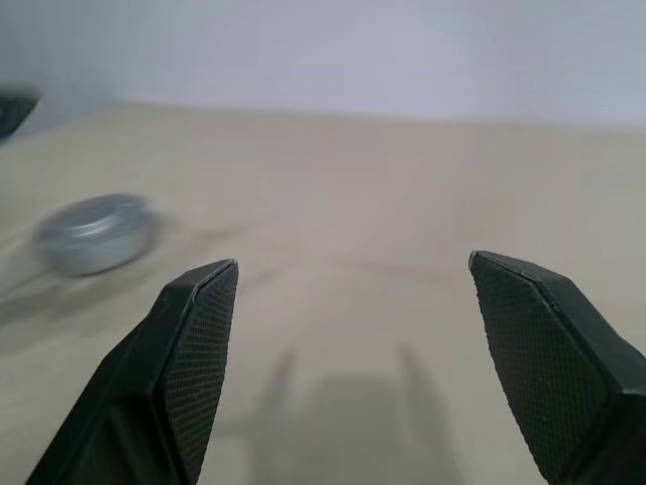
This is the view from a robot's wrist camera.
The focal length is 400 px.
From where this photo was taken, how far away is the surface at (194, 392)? Depth: 0.070 meters.
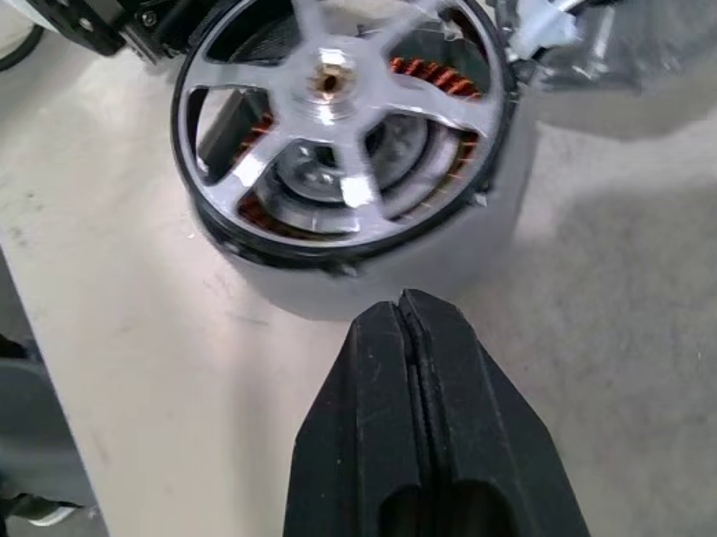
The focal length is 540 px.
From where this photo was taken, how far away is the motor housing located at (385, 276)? Depth: 0.126 meters.
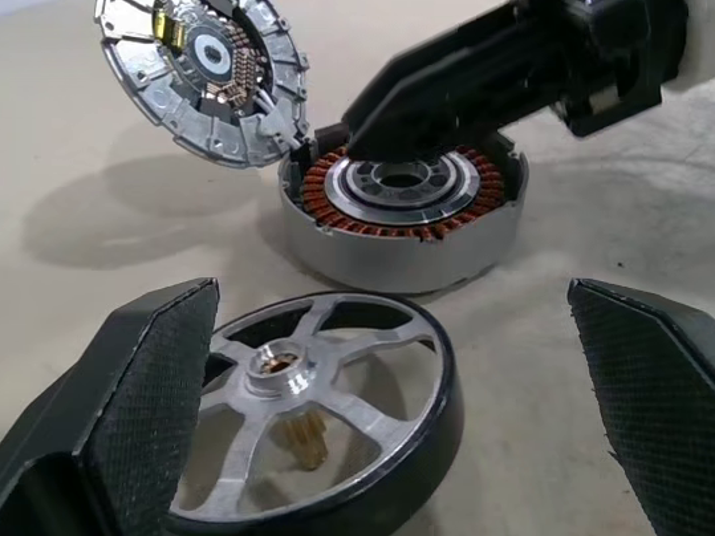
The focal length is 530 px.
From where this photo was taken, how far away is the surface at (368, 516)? Depth: 0.100 meters.
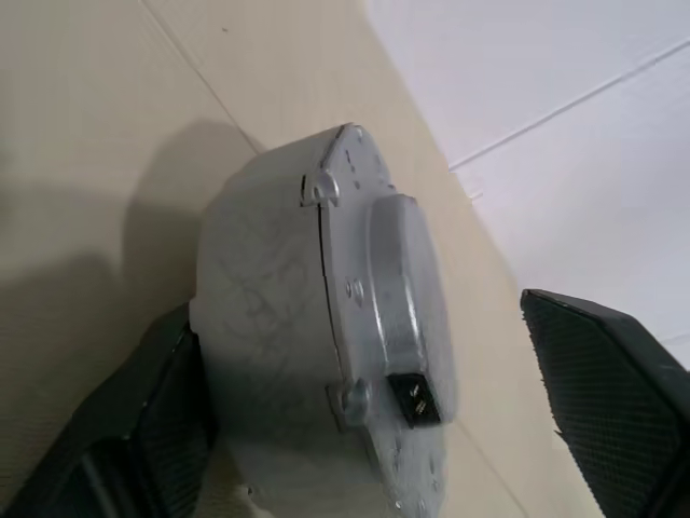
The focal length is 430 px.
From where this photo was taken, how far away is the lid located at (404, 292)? Depth: 0.076 meters.
